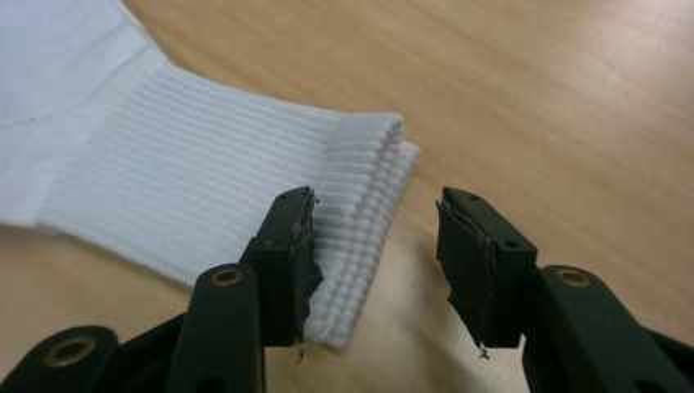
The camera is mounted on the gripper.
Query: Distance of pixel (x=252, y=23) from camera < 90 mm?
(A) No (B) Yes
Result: (A) No
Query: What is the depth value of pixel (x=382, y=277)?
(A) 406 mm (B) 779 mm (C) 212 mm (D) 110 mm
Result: (D) 110 mm
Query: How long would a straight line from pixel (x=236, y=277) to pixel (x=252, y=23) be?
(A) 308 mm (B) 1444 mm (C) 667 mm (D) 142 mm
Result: (D) 142 mm
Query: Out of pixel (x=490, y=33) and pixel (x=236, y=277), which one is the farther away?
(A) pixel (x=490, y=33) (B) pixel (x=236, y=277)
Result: (A) pixel (x=490, y=33)
